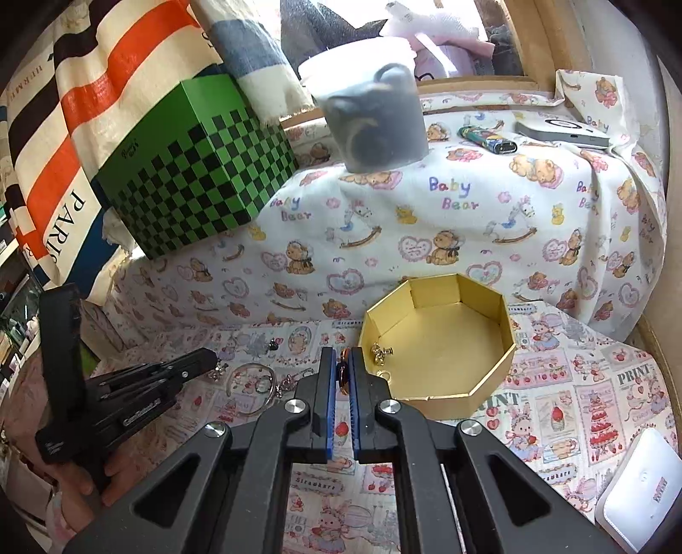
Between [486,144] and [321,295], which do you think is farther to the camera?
[321,295]

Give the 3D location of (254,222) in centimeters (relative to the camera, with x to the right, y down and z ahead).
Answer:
(-8.0, -5.9, 22.4)

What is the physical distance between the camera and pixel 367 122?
168 mm

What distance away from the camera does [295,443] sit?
0.07m

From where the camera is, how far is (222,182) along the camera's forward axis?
0.580 ft

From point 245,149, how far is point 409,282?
0.19 metres

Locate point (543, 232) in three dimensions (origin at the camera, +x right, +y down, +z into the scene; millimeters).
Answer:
(168, -46, 166)

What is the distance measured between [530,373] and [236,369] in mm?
302

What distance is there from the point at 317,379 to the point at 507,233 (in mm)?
184

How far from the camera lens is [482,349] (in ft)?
0.65

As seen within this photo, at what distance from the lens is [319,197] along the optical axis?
200mm

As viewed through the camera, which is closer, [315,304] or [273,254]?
[273,254]

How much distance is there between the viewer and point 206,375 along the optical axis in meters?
0.28

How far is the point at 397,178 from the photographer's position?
177mm

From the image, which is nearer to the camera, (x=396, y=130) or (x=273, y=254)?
(x=396, y=130)

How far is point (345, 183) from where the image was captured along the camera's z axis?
19.2 centimetres

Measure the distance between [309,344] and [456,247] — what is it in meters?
0.18

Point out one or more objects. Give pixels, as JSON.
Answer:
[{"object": "small orange ring", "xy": [343, 371]}, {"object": "bangle", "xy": [252, 384]}]
